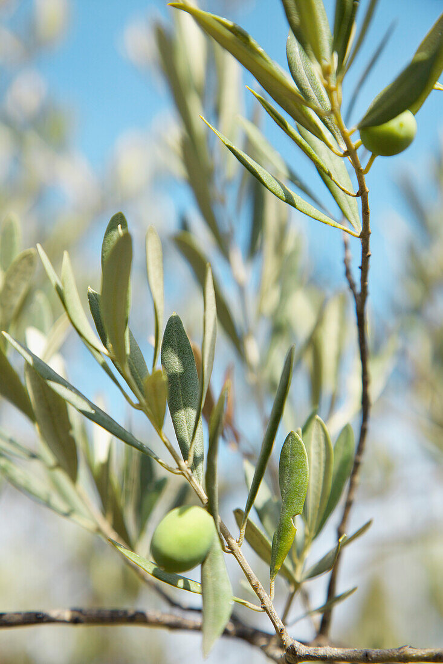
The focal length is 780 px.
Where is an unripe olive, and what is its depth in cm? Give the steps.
Position in the image: (183, 538)
Edge pixels: (161, 566), (205, 510)
Apparent size = sqrt((205 - 161)**2 + (566 - 510)**2) = 71 px
Real size ~ 1.7 cm
Depth = focal length * real size / apparent size = 780 * 1.7 / 71 = 18.7 cm
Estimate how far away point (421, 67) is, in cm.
18.2
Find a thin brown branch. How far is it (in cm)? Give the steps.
Position in the image: (362, 357)
Edge pixels: (326, 635), (338, 110)
Apparent size = sqrt((338 - 326)**2 + (635 - 110)**2) = 525 px
Real size ~ 16.0 cm
Depth = focal length * real size / apparent size = 780 * 16.0 / 525 = 23.8 cm
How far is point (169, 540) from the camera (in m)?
0.188
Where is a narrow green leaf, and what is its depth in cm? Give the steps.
Position in the image: (206, 341)
Edge pixels: (192, 438), (208, 263)
Apparent size = sqrt((208 - 192)**2 + (438 - 263)**2) = 176 px
Real size ~ 4.3 cm
Depth = focal length * real size / apparent size = 780 * 4.3 / 176 = 19.1 cm
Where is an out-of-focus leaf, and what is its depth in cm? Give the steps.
Position in the image: (271, 431)
Edge pixels: (243, 526), (293, 347)
Apparent size = sqrt((293 - 243)**2 + (526 - 347)**2) = 186 px
Real size ~ 4.6 cm
Depth = focal length * real size / apparent size = 780 * 4.6 / 186 = 19.3 cm
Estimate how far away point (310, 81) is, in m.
0.205
